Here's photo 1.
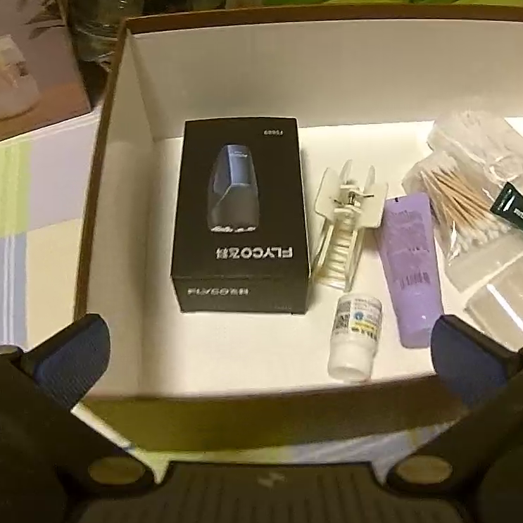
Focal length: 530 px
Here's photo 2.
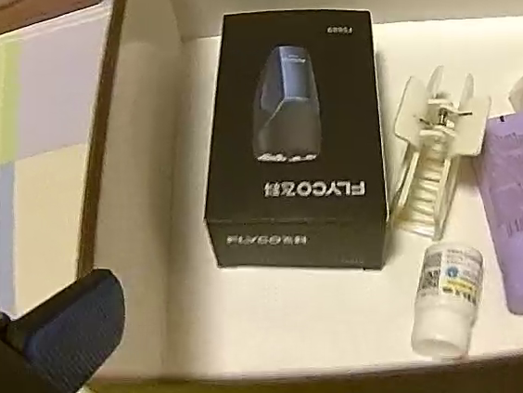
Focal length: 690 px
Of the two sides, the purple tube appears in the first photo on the right.
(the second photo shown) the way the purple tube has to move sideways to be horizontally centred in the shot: left.
